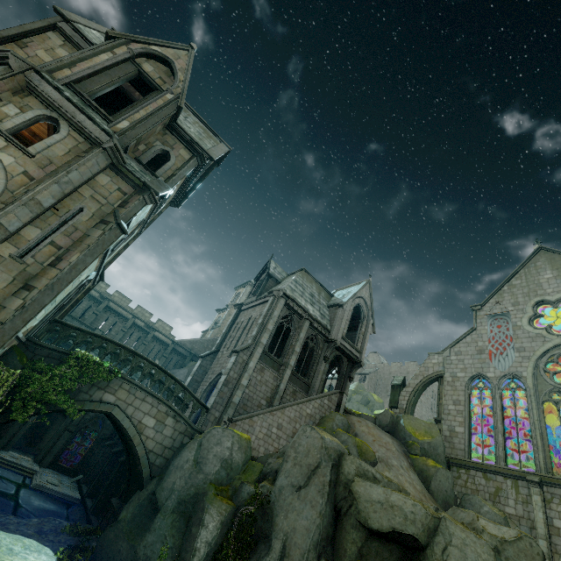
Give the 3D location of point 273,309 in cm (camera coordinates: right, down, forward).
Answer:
(-62, 246, 2352)

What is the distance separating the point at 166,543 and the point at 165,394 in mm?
20659

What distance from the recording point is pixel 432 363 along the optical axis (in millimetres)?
27250

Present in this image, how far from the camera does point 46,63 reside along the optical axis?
11758 millimetres

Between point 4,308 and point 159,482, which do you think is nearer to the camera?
point 4,308

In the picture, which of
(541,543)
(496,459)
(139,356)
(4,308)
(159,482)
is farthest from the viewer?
(496,459)

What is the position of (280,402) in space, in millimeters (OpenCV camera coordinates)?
(34, 9557, 21922)

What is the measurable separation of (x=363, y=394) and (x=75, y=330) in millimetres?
45200

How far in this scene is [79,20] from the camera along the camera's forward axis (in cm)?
1512

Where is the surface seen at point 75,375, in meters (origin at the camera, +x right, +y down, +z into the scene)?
(-9.00, 4.18, 12.33)

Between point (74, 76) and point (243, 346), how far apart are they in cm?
1769

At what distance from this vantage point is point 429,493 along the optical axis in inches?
664

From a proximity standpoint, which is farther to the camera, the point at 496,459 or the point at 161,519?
the point at 496,459

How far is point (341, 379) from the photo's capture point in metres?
27.1

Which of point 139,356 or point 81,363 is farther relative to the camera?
point 139,356

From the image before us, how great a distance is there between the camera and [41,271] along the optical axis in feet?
33.3

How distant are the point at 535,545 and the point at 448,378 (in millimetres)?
17594

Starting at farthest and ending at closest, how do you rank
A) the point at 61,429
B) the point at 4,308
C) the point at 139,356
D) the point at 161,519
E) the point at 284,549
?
1. the point at 61,429
2. the point at 139,356
3. the point at 161,519
4. the point at 284,549
5. the point at 4,308

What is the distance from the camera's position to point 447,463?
20.8 meters

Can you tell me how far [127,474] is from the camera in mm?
15195

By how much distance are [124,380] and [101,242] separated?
683cm

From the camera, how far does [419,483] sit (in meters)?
17.1

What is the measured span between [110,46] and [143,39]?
2.08 m
